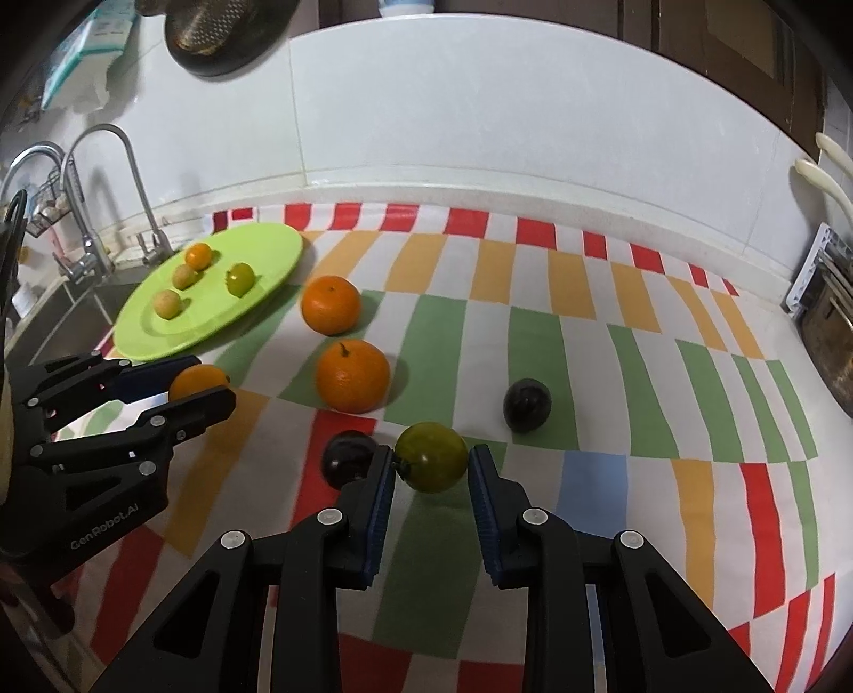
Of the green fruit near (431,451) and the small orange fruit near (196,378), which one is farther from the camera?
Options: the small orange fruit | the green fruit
the small orange fruit
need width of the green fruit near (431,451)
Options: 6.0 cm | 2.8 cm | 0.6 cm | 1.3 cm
2.8 cm
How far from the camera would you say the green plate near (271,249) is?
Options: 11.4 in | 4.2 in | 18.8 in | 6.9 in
11.4 in
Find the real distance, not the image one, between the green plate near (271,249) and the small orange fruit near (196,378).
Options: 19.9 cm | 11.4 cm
19.9 cm
